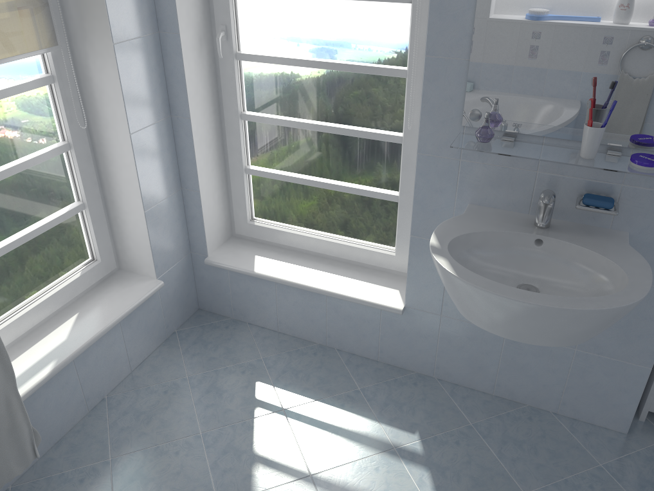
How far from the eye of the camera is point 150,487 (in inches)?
78.6

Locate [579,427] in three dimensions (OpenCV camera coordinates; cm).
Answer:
(98, 71, 222)

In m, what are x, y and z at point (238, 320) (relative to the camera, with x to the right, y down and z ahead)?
(-0.44, 0.37, 2.81)

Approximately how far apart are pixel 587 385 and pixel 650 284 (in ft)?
2.39

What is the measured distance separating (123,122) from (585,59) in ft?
5.29

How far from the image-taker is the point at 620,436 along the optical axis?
218 cm

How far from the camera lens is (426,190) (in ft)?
6.76

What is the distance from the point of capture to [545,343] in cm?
165

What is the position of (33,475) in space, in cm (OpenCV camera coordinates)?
(-105, 82, 204)

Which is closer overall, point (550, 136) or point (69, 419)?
point (550, 136)

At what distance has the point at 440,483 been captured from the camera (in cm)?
201

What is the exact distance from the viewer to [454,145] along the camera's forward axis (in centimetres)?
178

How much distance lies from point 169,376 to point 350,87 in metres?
1.43

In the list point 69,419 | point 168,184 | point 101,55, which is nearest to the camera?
point 101,55

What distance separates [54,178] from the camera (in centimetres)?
215

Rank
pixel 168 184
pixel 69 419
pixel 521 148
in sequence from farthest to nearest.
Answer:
pixel 168 184, pixel 69 419, pixel 521 148

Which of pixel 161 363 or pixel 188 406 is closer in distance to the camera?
pixel 188 406

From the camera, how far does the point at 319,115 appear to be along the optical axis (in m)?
2.33

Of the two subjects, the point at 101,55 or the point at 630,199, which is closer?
the point at 630,199

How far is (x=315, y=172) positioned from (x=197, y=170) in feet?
1.68

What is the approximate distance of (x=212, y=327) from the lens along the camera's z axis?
9.05 ft

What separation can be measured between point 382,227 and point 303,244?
41 centimetres

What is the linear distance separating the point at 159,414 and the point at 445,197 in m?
1.41
